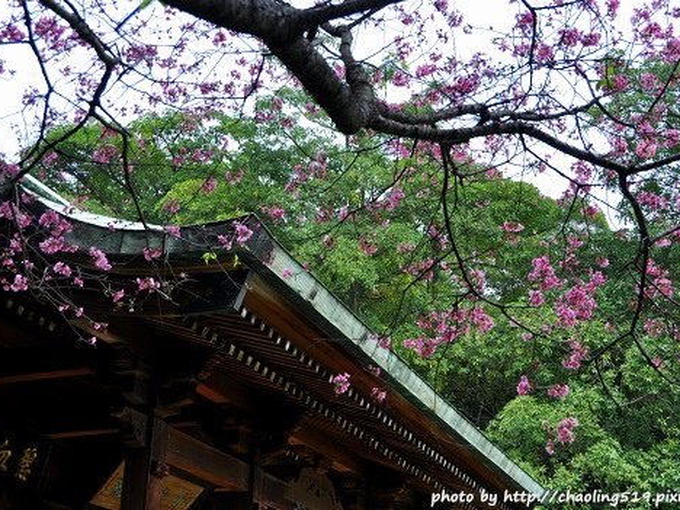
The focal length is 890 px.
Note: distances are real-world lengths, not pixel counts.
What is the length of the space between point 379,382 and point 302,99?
10695mm

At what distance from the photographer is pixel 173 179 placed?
69.8ft

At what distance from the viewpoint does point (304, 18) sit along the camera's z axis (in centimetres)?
299

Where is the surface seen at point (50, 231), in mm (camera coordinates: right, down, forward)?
(-1450, -116, 4482)

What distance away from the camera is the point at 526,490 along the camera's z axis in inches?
449

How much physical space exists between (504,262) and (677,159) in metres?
15.4

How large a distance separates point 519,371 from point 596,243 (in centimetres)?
328

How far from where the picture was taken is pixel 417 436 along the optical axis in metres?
8.51

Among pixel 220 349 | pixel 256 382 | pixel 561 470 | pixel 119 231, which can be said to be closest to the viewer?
pixel 119 231

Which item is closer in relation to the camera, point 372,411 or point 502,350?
point 372,411

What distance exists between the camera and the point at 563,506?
17.2 meters

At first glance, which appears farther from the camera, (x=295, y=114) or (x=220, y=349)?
(x=295, y=114)

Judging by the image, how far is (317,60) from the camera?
10.6 feet

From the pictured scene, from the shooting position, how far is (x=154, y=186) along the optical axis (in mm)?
22511

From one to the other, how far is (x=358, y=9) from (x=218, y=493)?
597cm

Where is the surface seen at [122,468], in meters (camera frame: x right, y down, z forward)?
(-1.67, 1.64, 6.89)

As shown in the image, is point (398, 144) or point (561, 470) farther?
point (561, 470)

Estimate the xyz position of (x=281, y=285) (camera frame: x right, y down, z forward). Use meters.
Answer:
(-0.33, 0.17, 4.94)

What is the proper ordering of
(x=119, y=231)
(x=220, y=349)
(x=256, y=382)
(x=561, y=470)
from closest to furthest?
(x=119, y=231)
(x=220, y=349)
(x=256, y=382)
(x=561, y=470)

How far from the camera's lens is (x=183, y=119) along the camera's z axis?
6.25 m

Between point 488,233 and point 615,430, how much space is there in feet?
16.5

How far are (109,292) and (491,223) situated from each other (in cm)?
1379

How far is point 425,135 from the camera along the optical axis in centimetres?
396
